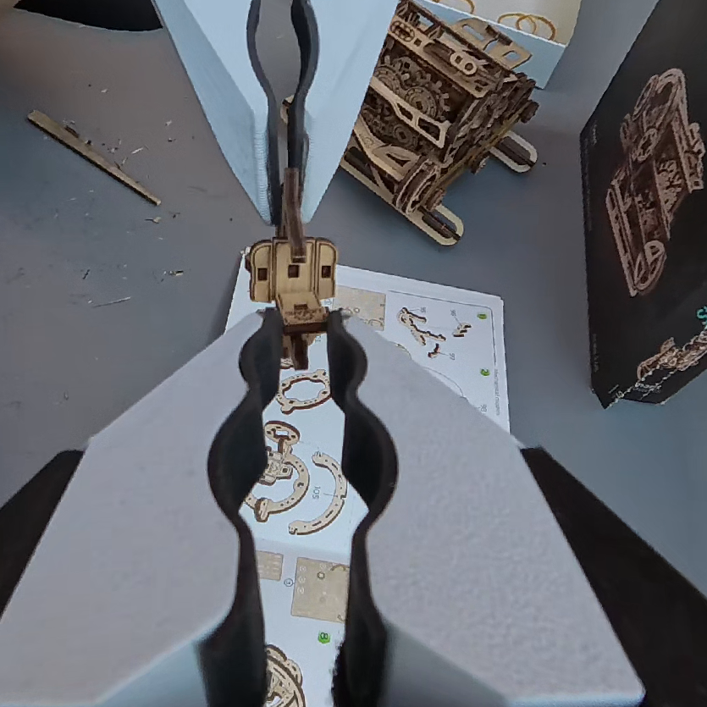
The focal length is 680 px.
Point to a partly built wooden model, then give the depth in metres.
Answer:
(434, 109), 0.360 metres

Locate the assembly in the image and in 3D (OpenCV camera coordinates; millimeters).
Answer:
(291, 272), at (-15, -18, 156)

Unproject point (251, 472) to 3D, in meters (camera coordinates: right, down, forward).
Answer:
(-0.016, 0.019, 0.105)

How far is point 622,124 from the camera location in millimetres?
389

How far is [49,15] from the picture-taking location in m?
0.423

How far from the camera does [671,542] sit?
33.0 centimetres

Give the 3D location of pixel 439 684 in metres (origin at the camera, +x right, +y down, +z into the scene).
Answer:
(0.008, 0.033, 0.067)

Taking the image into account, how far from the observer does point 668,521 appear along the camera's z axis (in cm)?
33.6

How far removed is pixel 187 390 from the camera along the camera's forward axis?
0.107 m

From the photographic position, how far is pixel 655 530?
1.090ft

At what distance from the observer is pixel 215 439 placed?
0.096 metres

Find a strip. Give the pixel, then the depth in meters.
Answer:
(91, 155), 0.372 meters

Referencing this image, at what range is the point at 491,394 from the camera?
33.8cm
